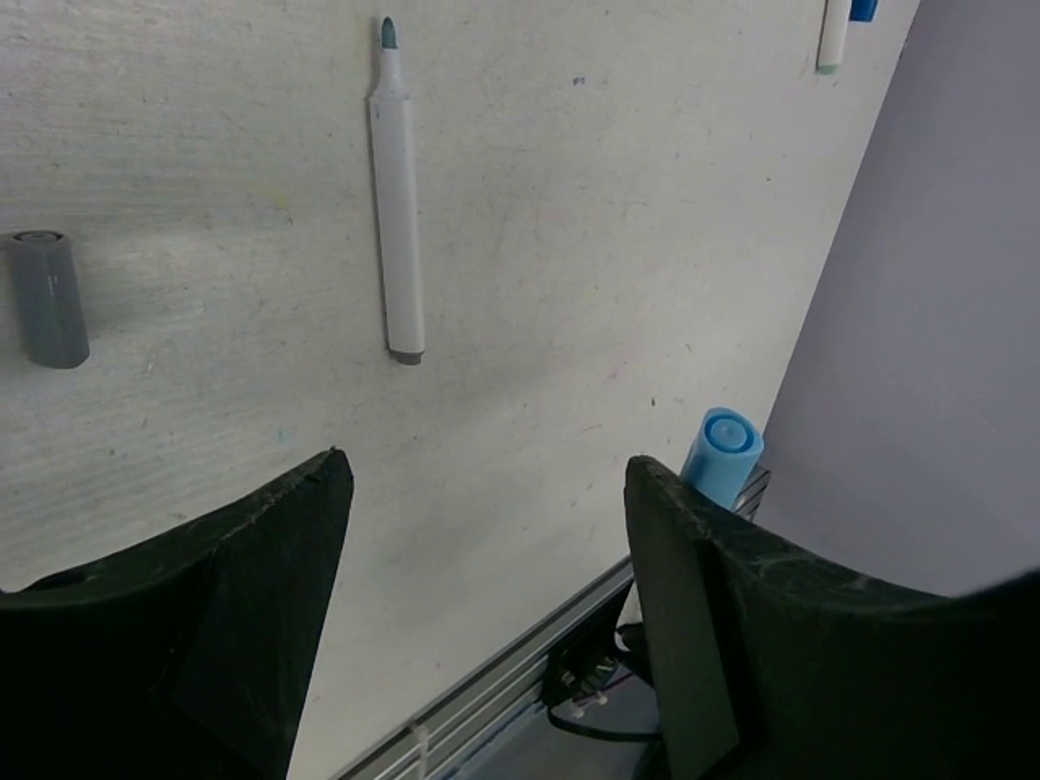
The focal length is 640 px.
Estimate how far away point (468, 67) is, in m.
0.212
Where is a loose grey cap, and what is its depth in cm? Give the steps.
Position in the image: (49, 298)
Edge pixels: (33, 232), (58, 367)
Apparent size = √((58 - 33)² + (367 - 232)²) = 137 px
Actual size ≈ 3.1 cm
Distance = focal length × actual size / apparent size = 640 × 3.1 / 137 = 14.5 cm
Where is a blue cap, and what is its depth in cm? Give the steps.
Position in the image: (720, 455)
Edge pixels: (695, 442), (752, 470)
Apparent size = √((752 - 695)² + (470 - 442)²) = 64 px
Actual size ≈ 1.3 cm
Distance = focal length × actual size / apparent size = 640 × 1.3 / 64 = 13.0 cm
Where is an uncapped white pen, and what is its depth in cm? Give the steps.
Position in the image: (395, 195)
Edge pixels: (374, 191), (414, 189)
Apparent size = √((414 - 374)² + (191 - 189)²) = 40 px
Actual size ≈ 1.3 cm
Distance = focal length × actual size / apparent size = 640 × 1.3 / 40 = 20.8 cm
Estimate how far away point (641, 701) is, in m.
0.726
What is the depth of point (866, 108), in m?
0.503
